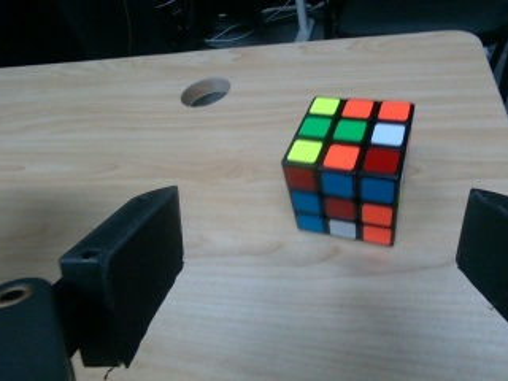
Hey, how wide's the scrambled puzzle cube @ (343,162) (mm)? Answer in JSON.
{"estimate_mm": 54}
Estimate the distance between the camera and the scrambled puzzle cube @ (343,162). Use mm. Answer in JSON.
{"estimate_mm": 158}
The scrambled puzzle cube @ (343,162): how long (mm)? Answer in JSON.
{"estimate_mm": 75}
